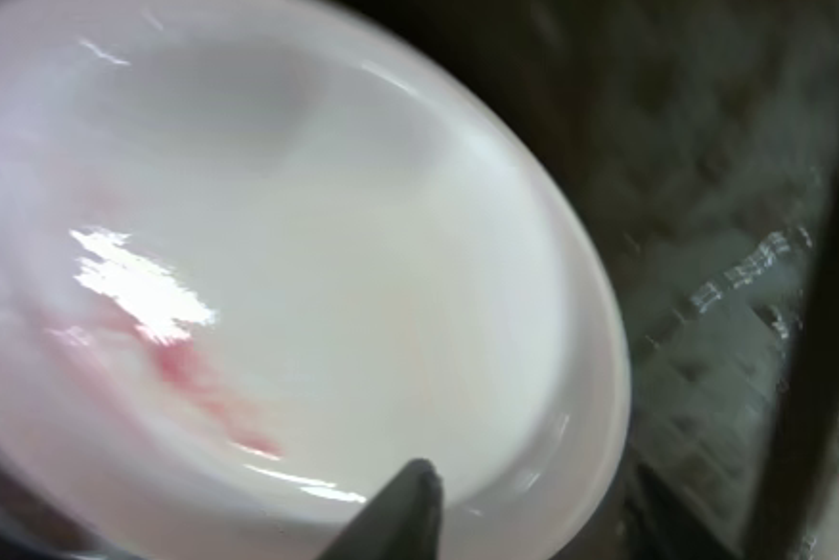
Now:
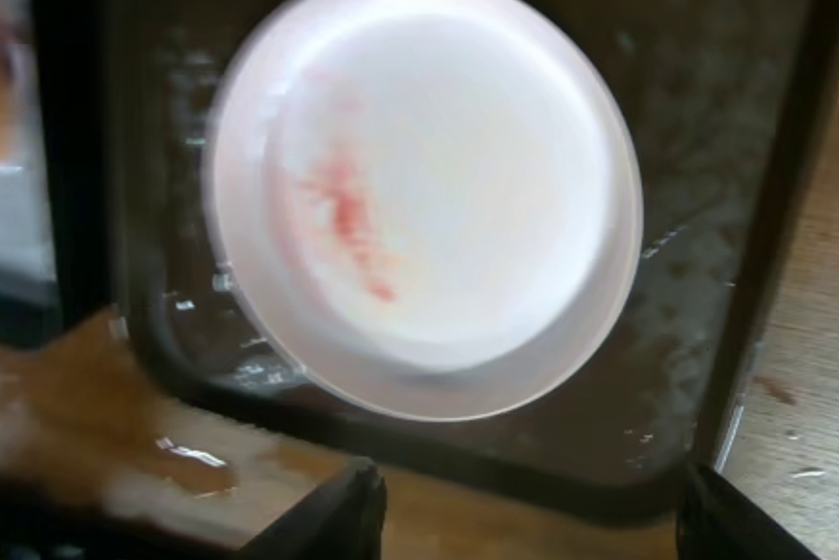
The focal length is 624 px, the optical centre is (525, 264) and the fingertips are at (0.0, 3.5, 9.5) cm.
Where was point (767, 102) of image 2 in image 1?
[823, 94]
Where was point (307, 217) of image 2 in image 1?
[114, 362]
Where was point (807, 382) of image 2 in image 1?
out of view
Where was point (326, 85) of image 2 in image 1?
[67, 178]
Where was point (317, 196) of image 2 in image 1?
[116, 336]
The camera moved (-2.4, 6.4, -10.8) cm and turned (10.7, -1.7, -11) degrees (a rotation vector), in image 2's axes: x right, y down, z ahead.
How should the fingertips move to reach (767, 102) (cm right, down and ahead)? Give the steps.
Match in image 1: (823, 94)
Lens distortion: small
Corrected for the turn = (823, 94) rotated by (-10.7, 1.7, 11) degrees = (854, 273)
Disparity in y = 273 - 102 = 171 px
Pixels from centre = 273 - 264 = 9 px
Depth = (focal length * move down - pixels from centre * move ahead) / disparity = (624 * 6.4 - 9 * (-10.8)) / 171 = (3993.6 - (-97.2)) / 171 = 4090.8 / 171 = 23.9 cm
Right of the camera = (x - centre x) * depth / focal length = (767 - 525) * 23.9 / 624 = 9.3 cm
Down from the camera = (y - centre y) * depth / focal length = (102 - 264) * 23.9 / 624 = -6.2 cm
Offset = (right, down, depth) - fingertips = (9.3, -6.2, 23.9) - (0.0, 3.5, 9.5) = (9.3, -9.7, 14.4) cm
Would the fingertips close on that exact spot? no
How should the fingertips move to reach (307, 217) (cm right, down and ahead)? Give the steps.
Match in image 1: (114, 362)
Lens distortion: small
Corrected for the turn = (114, 362) rotated by (-10.7, 1.7, 11) degrees = (104, 401)
Disparity in x = 104 - 307 = -203 px
Pixels from centre = 104 - 525 = -421 px
Depth = (focal length * move right - pixels from centre * move ahead) / disparity = (624 * (-2.4) - (-421) * (-10.8)) / (-203) = (-1497.6 - 4546.8) / (-203) = -6044.4 / (-203) = 29.8 cm
Right of the camera = (x - centre x) * depth / focal length = (307 - 525) * 29.8 / 624 = -10.4 cm
Down from the camera = (y - centre y) * depth / focal length = (217 - 264) * 29.8 / 624 = -2.2 cm
Offset = (right, down, depth) - fingertips = (-10.4, -2.2, 29.8) - (0.0, 3.5, 9.5) = (-10.4, -5.7, 20.3) cm
Would the fingertips close on that exact spot? no
